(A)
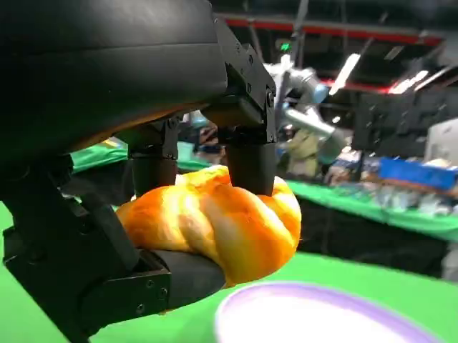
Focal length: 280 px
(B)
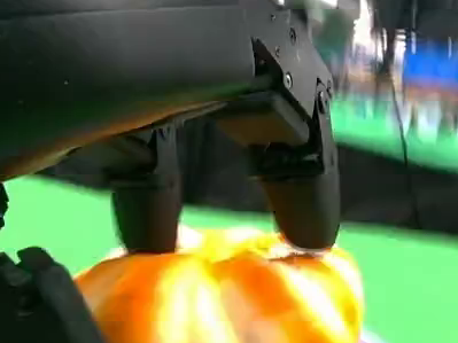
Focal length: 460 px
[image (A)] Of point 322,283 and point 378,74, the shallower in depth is point 322,283.
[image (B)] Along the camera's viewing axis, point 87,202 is 0.50 m out.
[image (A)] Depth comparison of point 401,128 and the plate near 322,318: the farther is point 401,128.
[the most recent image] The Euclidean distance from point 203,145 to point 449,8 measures 1.98 m.
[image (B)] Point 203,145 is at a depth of 0.88 m.
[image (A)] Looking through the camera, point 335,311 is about 0.29 m away.
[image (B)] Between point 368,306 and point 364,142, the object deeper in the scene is point 364,142.
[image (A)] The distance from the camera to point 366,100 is 2.50 m.
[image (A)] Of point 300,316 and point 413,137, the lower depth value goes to point 300,316.
